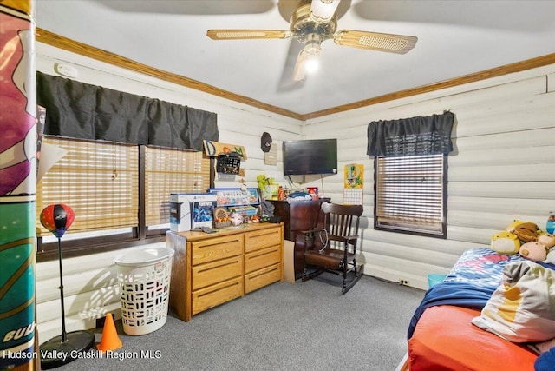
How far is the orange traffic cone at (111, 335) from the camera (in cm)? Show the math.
Edge pixels: (109, 312), (109, 351)
Real span: about 30.9 cm
Span in pixels = 351 - 312 = 39 px
Focal length: about 240 px
Distance from the camera = focal length * real span / span in pixels = 240 * 30.9 / 39 = 190.2 cm
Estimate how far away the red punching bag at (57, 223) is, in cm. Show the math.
Edge pixels: (68, 205), (48, 230)
Real span: about 23.3 cm
Span in pixels = sqrt((68 - 48)^2 + (230 - 205)^2) = 32 px
Distance from the camera = focal length * real span / span in pixels = 240 * 23.3 / 32 = 174.8 cm
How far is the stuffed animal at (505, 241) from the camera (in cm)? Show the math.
Edge pixels: (490, 243), (520, 242)
Real span: about 27.8 cm
Span in pixels = sqrt((520 - 490)^2 + (243 - 242)^2) = 30 px
Distance from the camera = focal length * real span / span in pixels = 240 * 27.8 / 30 = 222.4 cm
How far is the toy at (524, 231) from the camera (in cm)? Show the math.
Edge pixels: (513, 220), (536, 239)
Real span: about 27.3 cm
Span in pixels = sqrt((536 - 513)^2 + (239 - 220)^2) = 30 px
Distance from the camera = focal length * real span / span in pixels = 240 * 27.3 / 30 = 218.4 cm
